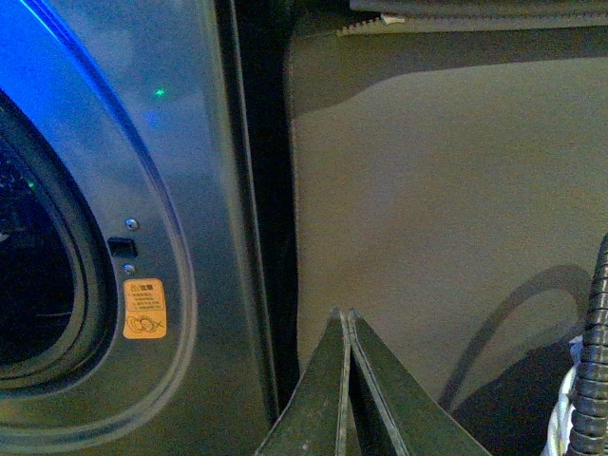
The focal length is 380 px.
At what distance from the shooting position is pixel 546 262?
25.5cm

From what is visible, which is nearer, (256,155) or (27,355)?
(256,155)

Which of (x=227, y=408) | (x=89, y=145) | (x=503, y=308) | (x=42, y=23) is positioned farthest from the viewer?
(x=227, y=408)

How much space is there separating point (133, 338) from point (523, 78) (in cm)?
32.9

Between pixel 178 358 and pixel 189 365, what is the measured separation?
0.036 feet

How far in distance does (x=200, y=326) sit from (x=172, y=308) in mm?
26

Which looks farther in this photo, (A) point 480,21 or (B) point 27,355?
(B) point 27,355

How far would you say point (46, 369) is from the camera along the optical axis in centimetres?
35.6

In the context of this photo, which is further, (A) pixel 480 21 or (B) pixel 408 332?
(B) pixel 408 332

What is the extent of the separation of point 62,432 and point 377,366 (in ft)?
1.475

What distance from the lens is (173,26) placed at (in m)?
0.181

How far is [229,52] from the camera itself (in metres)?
0.197

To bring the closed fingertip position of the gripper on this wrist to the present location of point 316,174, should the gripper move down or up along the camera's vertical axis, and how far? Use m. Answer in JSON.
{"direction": "up", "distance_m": 0.059}

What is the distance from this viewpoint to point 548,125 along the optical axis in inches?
8.28

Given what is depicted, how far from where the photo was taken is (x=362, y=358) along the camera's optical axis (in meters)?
0.079

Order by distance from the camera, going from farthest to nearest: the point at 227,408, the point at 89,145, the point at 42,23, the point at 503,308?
1. the point at 227,408
2. the point at 503,308
3. the point at 89,145
4. the point at 42,23

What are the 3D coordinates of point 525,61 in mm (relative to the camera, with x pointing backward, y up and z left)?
(-196, 90, -116)

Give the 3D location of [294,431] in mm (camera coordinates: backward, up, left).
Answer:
(-60, -32, 2)

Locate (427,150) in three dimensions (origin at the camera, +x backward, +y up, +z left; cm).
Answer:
(-22.4, 4.9, -7.3)

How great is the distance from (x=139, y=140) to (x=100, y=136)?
25 millimetres

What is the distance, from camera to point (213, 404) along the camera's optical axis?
334 millimetres

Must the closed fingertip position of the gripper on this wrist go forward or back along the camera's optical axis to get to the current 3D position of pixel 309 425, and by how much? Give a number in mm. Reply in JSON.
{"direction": "back", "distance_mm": 39}

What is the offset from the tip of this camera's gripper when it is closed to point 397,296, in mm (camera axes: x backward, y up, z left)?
(-182, -26, -62)

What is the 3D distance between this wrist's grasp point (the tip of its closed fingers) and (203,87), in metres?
0.151

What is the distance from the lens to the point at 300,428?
6.1 centimetres

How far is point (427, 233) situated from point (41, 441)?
0.450 metres

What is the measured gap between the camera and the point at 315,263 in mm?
278
